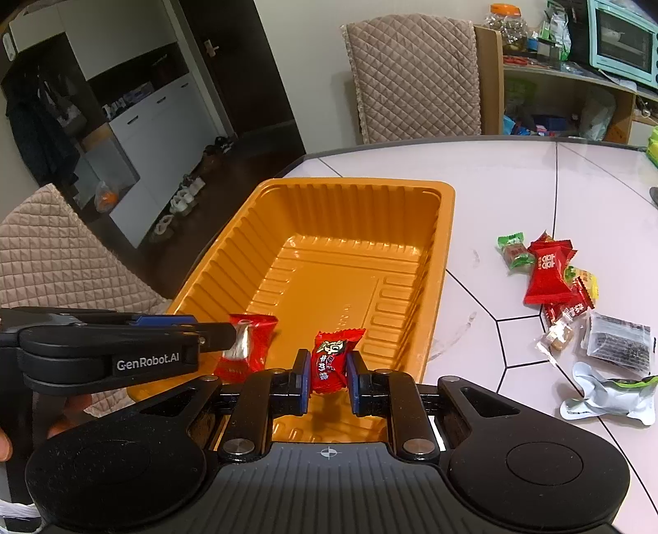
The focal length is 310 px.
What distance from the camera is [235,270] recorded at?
30.0 cm

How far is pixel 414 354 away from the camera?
0.565ft

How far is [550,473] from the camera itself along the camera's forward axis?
40mm

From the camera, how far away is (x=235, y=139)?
8.993 ft

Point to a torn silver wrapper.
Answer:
[609,394]

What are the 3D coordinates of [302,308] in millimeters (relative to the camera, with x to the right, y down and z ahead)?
(-26, 24, 297)

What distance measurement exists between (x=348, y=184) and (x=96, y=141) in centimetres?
214.3

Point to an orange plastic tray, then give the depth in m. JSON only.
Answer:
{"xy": [446, 230], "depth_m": 0.229}

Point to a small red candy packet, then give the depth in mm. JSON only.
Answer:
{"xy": [329, 362], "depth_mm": 137}

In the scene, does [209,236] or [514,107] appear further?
[209,236]

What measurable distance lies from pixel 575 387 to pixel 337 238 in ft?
0.94

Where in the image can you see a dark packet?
[617,341]

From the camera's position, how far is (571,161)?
353mm

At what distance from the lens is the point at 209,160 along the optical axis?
2.39 meters

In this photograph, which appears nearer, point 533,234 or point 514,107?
point 533,234

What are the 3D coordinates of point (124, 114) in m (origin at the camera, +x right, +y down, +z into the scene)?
(-1.409, -1.163, 1.520)

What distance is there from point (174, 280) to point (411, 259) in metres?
1.61

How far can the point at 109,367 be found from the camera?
9.2cm

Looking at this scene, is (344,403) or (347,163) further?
(347,163)

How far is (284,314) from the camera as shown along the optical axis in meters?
0.30

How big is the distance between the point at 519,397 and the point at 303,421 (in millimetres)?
171
